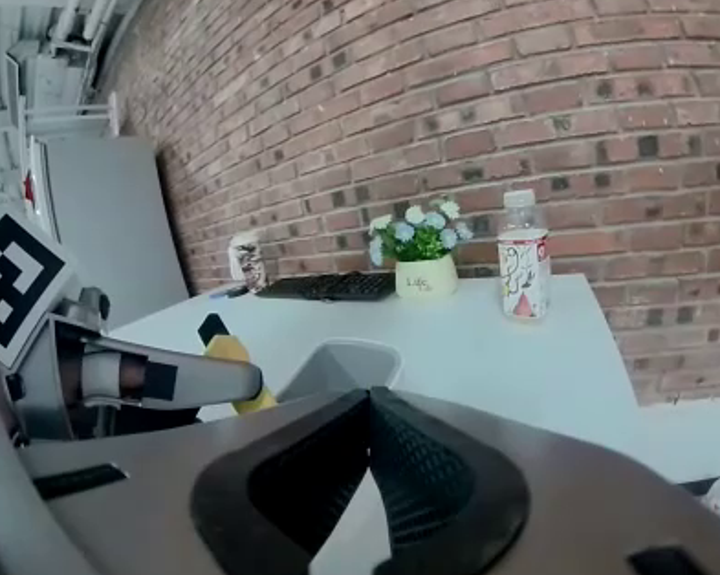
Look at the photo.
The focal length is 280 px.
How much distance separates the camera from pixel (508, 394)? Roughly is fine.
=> 0.24 m
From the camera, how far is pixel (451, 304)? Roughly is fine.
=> 0.46 m
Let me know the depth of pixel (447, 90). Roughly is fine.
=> 0.47 m
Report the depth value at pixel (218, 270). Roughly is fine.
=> 1.13 m
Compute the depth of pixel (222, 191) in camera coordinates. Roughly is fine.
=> 0.94 m
